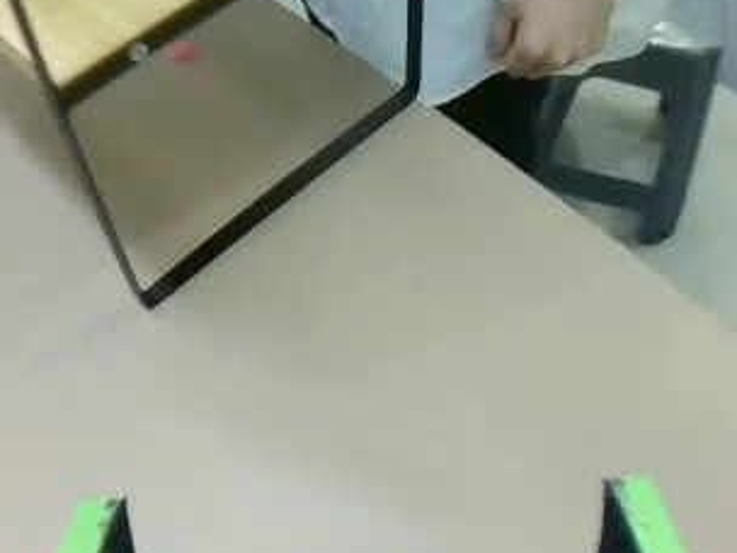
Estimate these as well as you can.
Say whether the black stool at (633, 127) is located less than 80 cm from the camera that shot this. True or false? False.
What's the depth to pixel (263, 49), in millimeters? Approx. 551 mm.
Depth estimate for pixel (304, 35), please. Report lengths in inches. Approx. 22.0 in.
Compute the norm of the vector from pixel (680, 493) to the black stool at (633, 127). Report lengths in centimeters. Approx. 125.2 cm.
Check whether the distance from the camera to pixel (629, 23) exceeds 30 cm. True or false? True.
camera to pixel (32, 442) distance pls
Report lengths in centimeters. Approx. 40.6 cm.
